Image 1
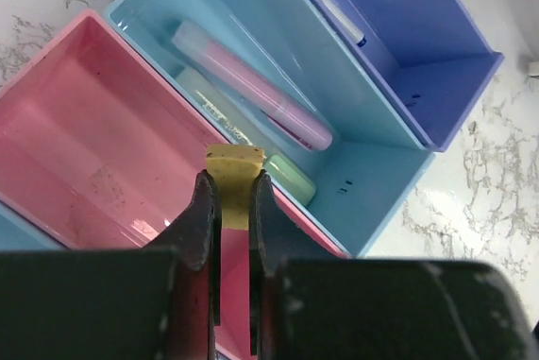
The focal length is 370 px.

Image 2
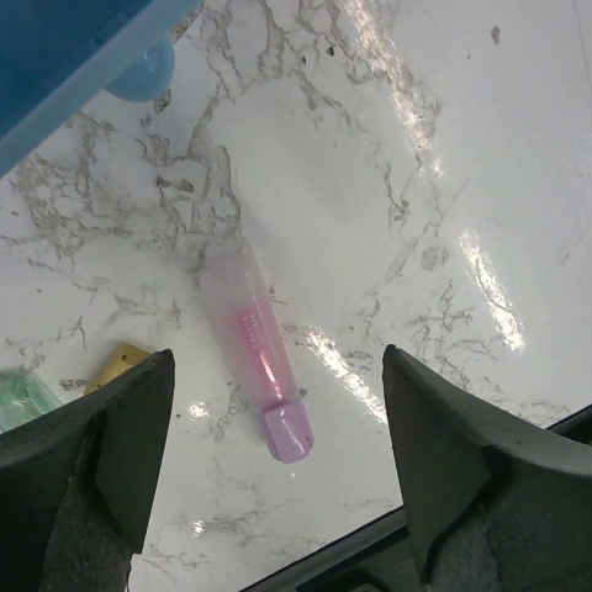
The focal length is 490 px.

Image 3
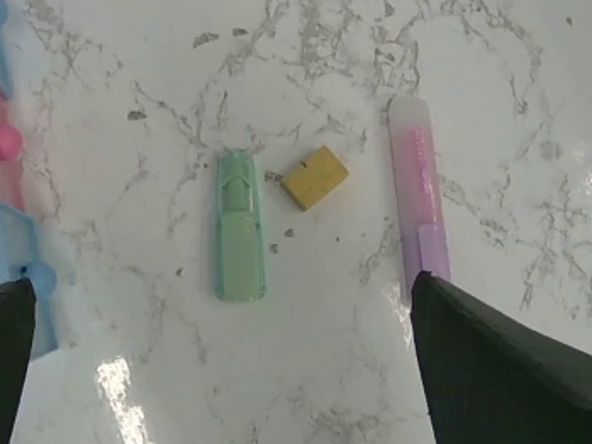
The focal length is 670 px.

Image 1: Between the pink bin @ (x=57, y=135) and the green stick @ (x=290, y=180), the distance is 13.7cm.
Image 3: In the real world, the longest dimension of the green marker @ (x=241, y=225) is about 8.4cm.
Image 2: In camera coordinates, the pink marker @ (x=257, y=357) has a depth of 21.1cm.
